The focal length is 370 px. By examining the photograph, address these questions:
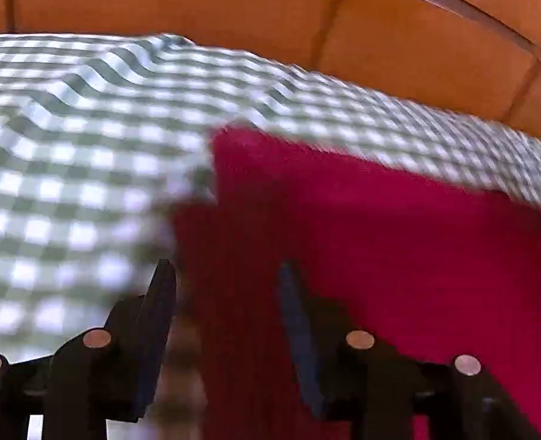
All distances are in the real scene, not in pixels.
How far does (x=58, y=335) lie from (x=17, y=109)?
17.4 centimetres

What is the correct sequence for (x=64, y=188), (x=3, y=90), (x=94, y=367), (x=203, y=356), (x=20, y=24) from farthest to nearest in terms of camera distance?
(x=20, y=24) → (x=3, y=90) → (x=64, y=188) → (x=203, y=356) → (x=94, y=367)

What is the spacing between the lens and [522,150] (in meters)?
0.443

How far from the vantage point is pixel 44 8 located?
0.326 metres

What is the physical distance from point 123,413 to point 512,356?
0.825 feet

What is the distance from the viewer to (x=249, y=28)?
0.395 meters

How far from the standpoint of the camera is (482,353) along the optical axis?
20.2cm

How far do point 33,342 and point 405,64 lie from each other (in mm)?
506

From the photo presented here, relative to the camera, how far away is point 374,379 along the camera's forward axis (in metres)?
0.069

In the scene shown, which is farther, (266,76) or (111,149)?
(266,76)

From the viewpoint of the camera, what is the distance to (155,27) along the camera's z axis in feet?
1.233

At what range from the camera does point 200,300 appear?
18.9 centimetres

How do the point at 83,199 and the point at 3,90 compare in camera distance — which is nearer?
the point at 83,199

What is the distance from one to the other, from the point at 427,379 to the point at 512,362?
0.198 metres

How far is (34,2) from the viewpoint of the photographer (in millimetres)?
316

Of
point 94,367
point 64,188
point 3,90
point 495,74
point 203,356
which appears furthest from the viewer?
point 495,74

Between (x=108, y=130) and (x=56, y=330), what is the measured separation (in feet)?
0.489

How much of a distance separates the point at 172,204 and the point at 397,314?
14.9 centimetres

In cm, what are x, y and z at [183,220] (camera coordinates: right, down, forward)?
(-5.0, 0.1, 21.1)

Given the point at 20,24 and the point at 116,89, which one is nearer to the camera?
the point at 116,89

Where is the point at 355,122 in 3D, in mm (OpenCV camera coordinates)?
(82, -90, 335)

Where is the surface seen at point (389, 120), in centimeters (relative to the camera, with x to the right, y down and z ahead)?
(12.6, -9.9, 35.9)

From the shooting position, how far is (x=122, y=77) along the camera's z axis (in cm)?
28.4
